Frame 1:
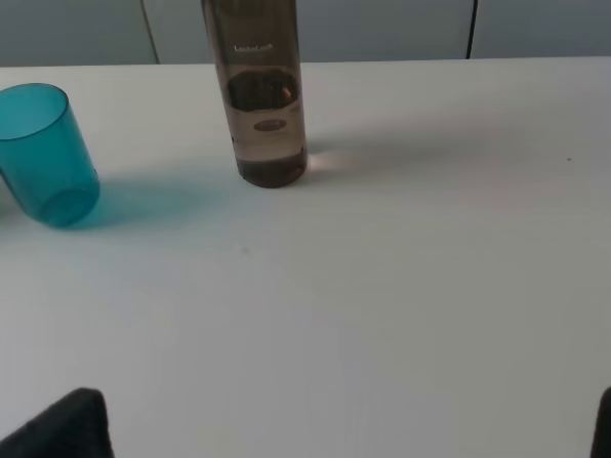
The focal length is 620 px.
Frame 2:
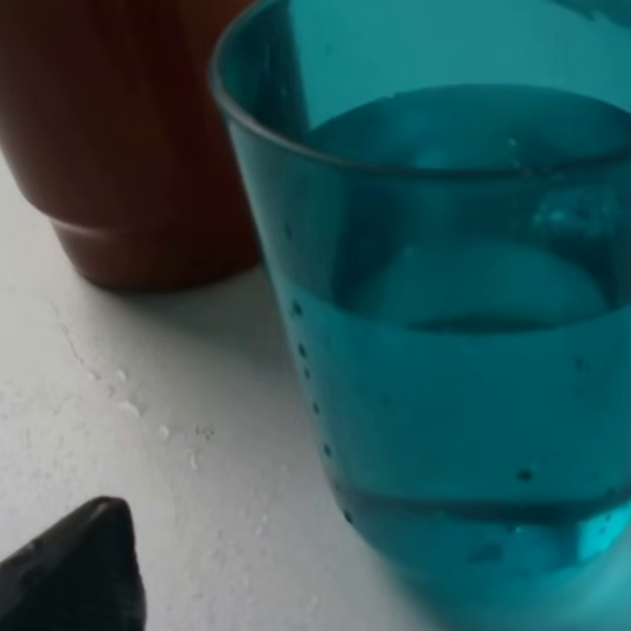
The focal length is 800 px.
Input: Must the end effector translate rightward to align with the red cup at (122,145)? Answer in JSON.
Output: {"estimate": false}
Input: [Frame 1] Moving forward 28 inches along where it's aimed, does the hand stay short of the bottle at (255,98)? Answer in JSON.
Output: {"estimate": false}
